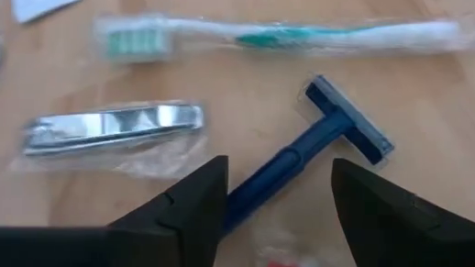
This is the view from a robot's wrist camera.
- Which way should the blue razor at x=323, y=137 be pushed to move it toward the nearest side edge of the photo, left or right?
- right
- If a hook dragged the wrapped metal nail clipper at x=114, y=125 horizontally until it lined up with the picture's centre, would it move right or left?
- right
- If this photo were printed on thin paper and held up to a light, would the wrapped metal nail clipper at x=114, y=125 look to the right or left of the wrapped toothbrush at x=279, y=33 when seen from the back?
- right
